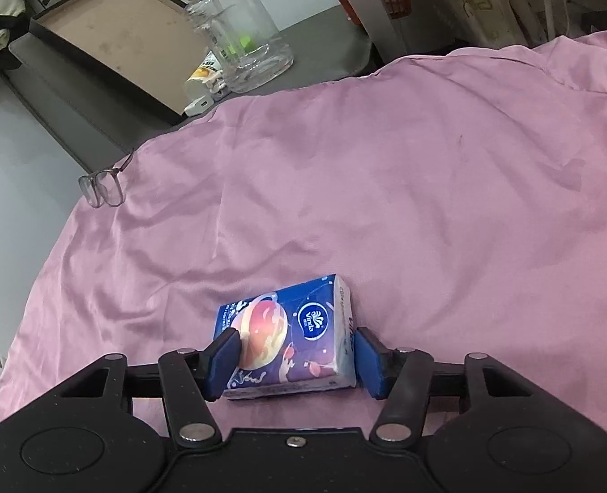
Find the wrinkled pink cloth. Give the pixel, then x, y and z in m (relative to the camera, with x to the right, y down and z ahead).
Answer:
[444, 193], at (0.073, -0.027, 0.161)

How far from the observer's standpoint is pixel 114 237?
0.32 meters

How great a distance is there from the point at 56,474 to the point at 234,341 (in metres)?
0.09

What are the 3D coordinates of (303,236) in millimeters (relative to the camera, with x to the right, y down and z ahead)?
(0, -6, 196)

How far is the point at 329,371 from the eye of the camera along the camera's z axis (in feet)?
0.36

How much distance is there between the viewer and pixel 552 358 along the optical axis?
0.10m

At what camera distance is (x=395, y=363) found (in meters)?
0.09

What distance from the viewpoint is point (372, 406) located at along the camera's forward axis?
116mm

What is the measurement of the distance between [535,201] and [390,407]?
12.9cm

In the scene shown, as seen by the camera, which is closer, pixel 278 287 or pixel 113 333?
pixel 278 287

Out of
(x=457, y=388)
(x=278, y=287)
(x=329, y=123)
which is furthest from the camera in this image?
(x=329, y=123)

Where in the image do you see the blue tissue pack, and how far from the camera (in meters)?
(292, 337), 0.124 meters

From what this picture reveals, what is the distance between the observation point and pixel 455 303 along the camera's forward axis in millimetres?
129

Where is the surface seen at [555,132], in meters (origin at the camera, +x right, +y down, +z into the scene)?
(0.147, -0.068, 0.145)

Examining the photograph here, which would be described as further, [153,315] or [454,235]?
[153,315]

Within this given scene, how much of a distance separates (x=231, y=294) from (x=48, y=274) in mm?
363

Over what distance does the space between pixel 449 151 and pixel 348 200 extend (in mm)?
67

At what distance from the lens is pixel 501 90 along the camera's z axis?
178 mm

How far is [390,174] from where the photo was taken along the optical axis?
0.612 feet
